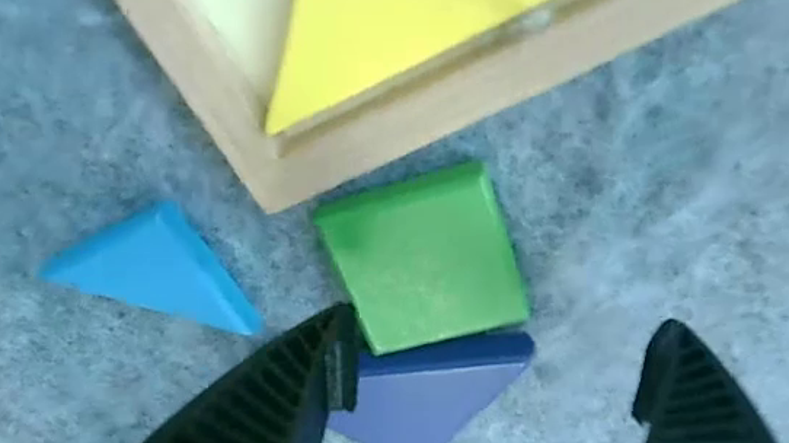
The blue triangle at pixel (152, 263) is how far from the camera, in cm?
Approximately 13.4 cm.

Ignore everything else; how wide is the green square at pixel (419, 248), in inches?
Approximately 1.4 in.

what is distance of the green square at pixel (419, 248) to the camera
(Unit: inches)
Approximately 5.1 in.

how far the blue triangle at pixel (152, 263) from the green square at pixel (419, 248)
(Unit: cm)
Approximately 5.5 cm.

